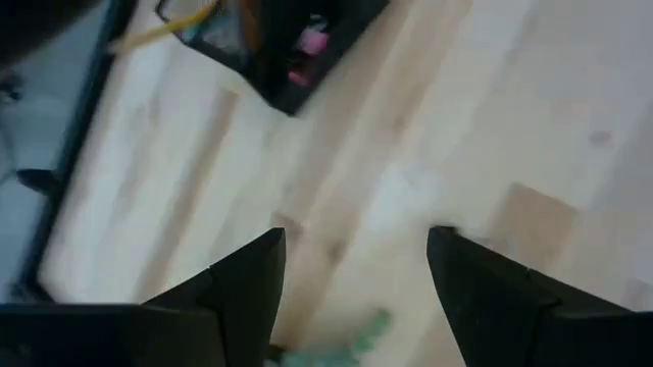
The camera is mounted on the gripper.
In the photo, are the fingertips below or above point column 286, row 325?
above
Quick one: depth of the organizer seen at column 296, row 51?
30.6 cm
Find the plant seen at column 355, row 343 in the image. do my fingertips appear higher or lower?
higher
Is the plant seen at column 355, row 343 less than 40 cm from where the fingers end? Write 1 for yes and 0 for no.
1
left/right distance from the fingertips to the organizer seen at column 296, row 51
4.1 cm left
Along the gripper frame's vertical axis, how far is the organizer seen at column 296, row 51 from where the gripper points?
6.9 cm up
